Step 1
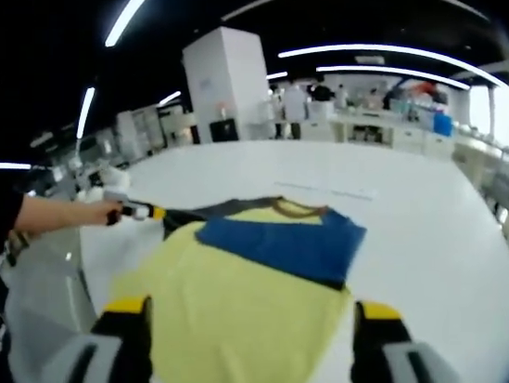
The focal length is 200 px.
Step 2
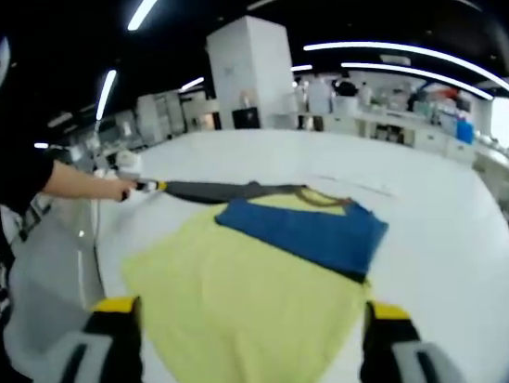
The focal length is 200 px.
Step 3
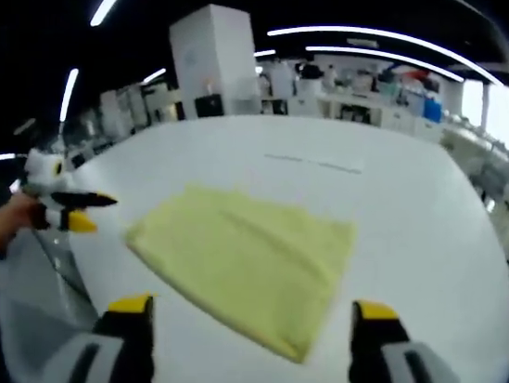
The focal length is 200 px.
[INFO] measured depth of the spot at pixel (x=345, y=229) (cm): 27
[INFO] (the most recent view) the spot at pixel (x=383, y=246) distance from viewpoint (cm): 23
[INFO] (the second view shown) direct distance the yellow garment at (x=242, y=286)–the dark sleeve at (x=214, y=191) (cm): 29
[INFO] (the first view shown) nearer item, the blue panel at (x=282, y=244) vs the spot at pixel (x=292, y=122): blue panel at (x=282, y=244)
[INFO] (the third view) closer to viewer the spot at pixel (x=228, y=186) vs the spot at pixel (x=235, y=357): spot at pixel (x=235, y=357)
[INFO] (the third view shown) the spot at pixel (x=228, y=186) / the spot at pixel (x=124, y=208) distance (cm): 29
